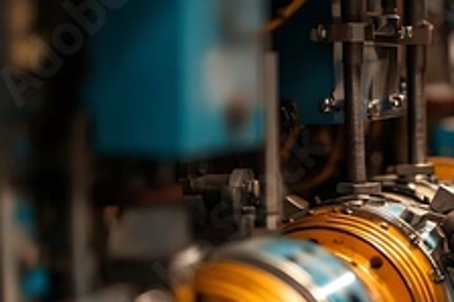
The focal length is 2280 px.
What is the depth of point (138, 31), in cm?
174.3
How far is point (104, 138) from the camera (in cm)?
175.6
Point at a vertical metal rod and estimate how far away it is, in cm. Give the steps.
Position in the image: (272, 144)
Edges: (270, 51), (274, 230)
Size in the image = √((274 − 270)² + (230 − 51)²) = 179 px
Actual size ≈ 15.6 cm
Depth = focal length × actual size / size in the image = 2280 × 15.6 / 179 = 198.7 cm
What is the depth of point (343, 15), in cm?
223.9
